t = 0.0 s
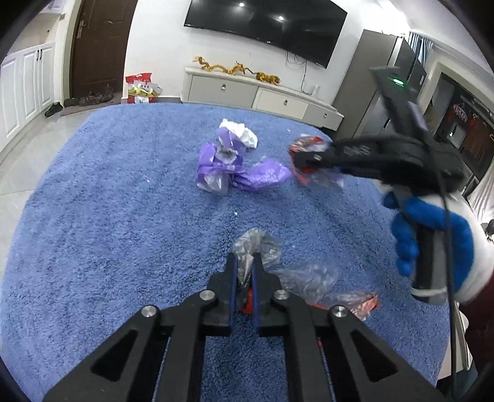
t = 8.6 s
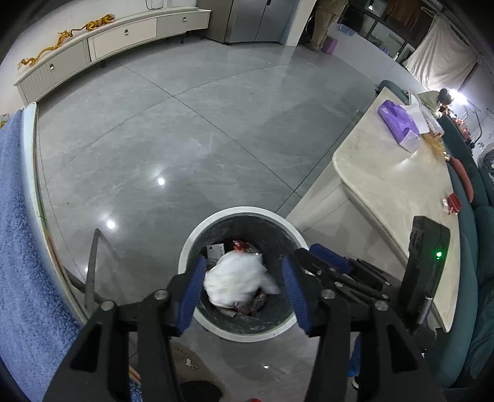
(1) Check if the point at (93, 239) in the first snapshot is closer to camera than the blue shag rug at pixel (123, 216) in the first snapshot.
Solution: yes
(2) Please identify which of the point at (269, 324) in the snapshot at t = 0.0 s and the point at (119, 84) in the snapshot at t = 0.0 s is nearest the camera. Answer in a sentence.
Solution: The point at (269, 324) in the snapshot at t = 0.0 s is closer to the camera.
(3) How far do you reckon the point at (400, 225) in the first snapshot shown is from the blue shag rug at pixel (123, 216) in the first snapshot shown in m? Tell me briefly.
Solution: About 0.239 m, straight-line.
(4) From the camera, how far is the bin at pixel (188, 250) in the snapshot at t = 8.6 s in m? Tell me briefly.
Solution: About 0.295 m from the camera.
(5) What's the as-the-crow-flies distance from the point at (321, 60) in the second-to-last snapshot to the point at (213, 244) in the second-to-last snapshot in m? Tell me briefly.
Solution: Close to 2.265 m.
